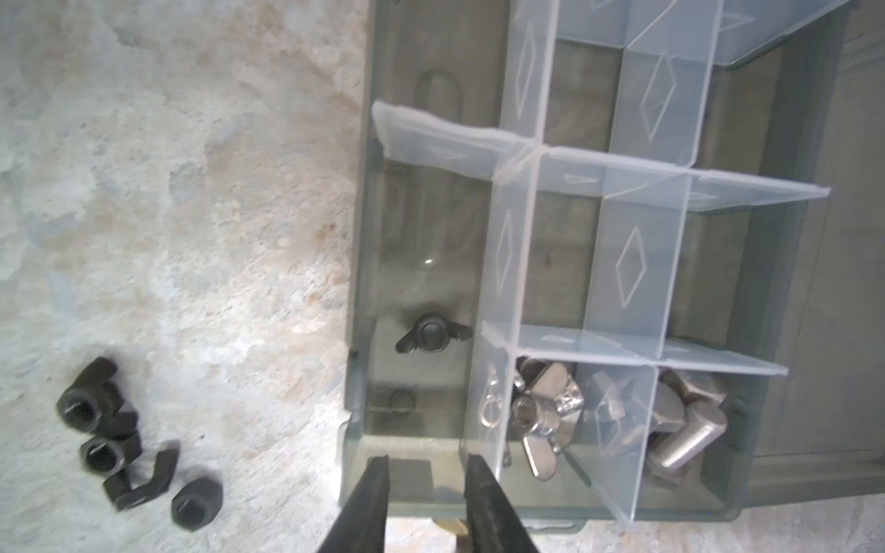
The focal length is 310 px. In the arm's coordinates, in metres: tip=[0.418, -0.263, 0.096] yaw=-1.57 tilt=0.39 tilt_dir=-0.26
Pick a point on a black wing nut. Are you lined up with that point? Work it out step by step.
Black wing nut: pixel (433, 333)
Where the gripper would land: (409, 375)
Error right in the picture ≈ 0.013 m
Error up in the picture ≈ 0.024 m
Picture right, in the arm's axes = (cos(yaw), sin(yaw)) = (cos(-1.57), sin(-1.57)) = (0.001, -1.000)
Picture up, in the arm's axes = (-sin(yaw), cos(yaw)) = (1.000, 0.001)
Move = error right × picture right + error up × picture up = 0.013 × (0.001, -1.000) + 0.024 × (1.000, 0.001) = (0.024, -0.013) m
Target = tip + move = (0.418, -0.263) + (0.024, -0.013) = (0.442, -0.276) m
Length of the move = √(0.024² + (-0.013)²) = 0.027 m
Lined up (within 0.02 m)? 0.027 ≥ 0.02, so no
